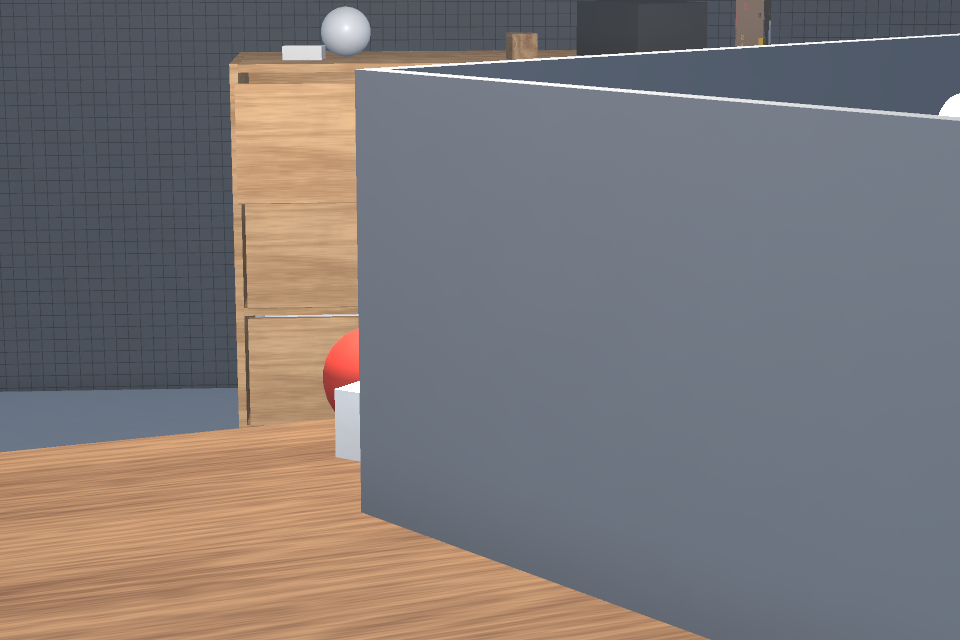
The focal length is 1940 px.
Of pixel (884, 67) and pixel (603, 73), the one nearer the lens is pixel (603, 73).
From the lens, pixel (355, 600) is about 33.2 inches away.
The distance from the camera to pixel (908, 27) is 163.1 inches.
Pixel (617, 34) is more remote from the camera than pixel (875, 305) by 73.1 inches.
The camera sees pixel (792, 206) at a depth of 28.8 inches.
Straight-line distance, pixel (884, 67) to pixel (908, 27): 121.4 inches.
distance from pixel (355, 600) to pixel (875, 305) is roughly 10.7 inches
